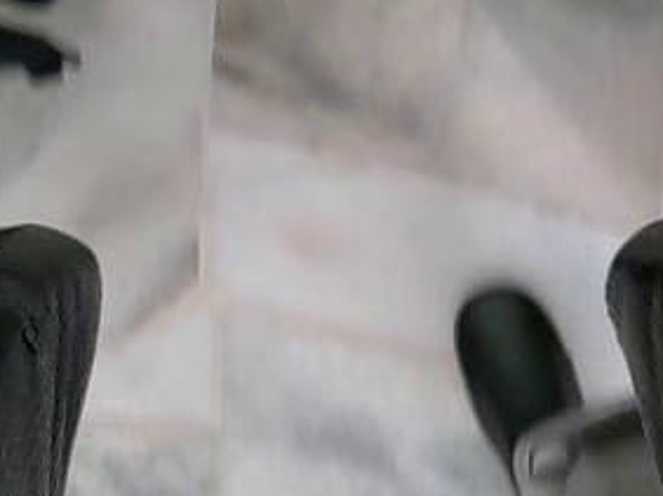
Q1. How distant is the spot at (414, 153) from the spot at (570, 219) (centimetres)?
A1. 11.4 centimeters

Q2. Estimate the distance from the camera to the spot at (302, 212). Answer in centimetres.
A2. 67.5 centimeters

Q3. I'm wondering how far the spot at (283, 269) is from the spot at (302, 212). Answer in centimetres.
A3. 4.2 centimeters

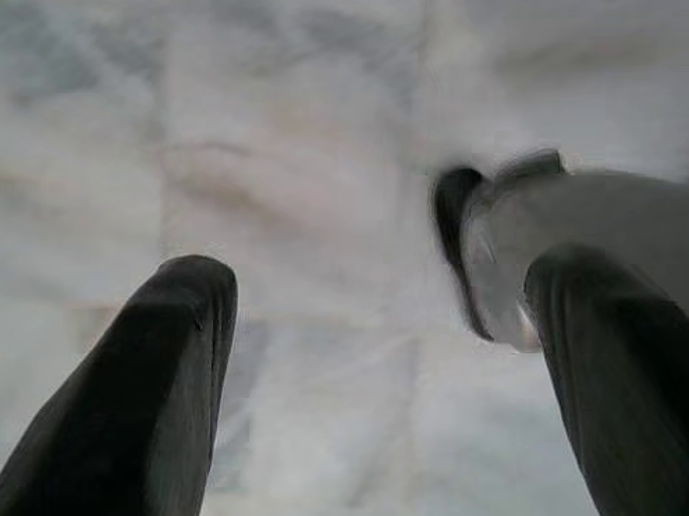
Q4. How distant is the spot at (224, 59) from the spot at (389, 2) (centimetres)?
A4. 18.8 centimeters

Q5. Estimate the distance from the camera to the spot at (88, 310). Answer in centimetres.
A5. 72.7 centimeters

Q6. I'm wondering how far the spot at (85, 49) is from the spot at (254, 271). Answer in centimetres.
A6. 31.9 centimeters

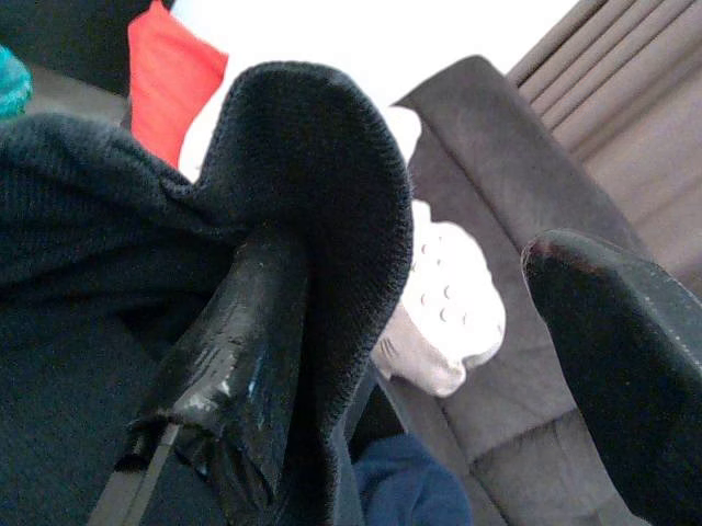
Q7. How distant is the spot at (289, 194) from the spot at (121, 389) (centimetres)?
A7. 5.7 centimeters

Q8. Estimate the distance from the camera to the spot at (121, 389). Answer in centimetres.
A8. 9.6 centimeters

Q9. I'm wondering how far the spot at (327, 313) is from the spot at (136, 229). Answer in centimetres.
A9. 4.4 centimeters

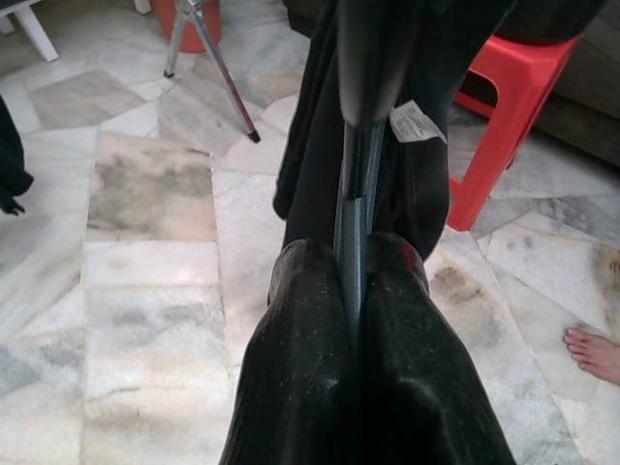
Q10. How distant is the spot at (82, 169) from the spot at (592, 399) (centimetres)?
A10. 134.8 centimeters

Q11. Estimate the distance from the camera to the spot at (584, 230). Answer in centimetres.
A11. 104.9 centimeters

Q12. I'm wondering how far the spot at (474, 332) is from the spot at (263, 198). Answer in centimetres.
A12. 60.3 centimeters

